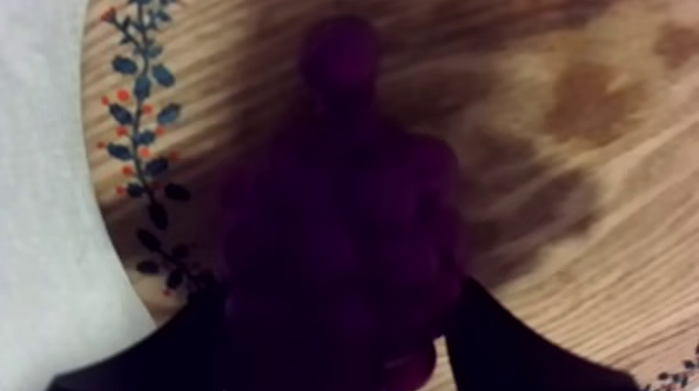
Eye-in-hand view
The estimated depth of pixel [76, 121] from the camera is 12.1 cm.
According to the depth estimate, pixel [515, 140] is 12.5 cm from the camera.
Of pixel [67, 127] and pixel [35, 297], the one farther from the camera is pixel [35, 297].
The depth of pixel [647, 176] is 12.9 cm.
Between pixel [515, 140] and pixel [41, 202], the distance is 15.5 cm.
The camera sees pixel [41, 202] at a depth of 13.2 cm.
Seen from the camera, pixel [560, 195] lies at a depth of 13.2 cm.
